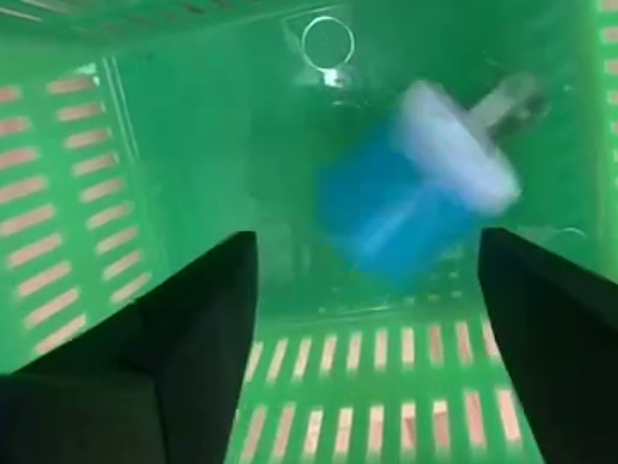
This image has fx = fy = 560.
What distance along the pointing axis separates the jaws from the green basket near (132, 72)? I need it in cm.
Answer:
5.6 cm forward.
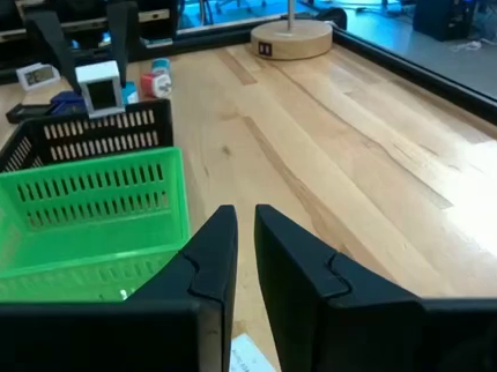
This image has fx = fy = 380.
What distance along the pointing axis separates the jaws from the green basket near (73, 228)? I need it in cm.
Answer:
18.0 cm forward.
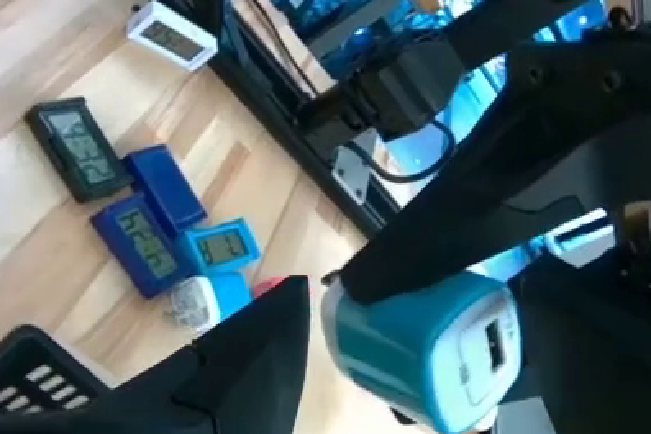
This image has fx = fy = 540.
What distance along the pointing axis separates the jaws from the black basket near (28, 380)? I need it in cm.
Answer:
9.4 cm forward.
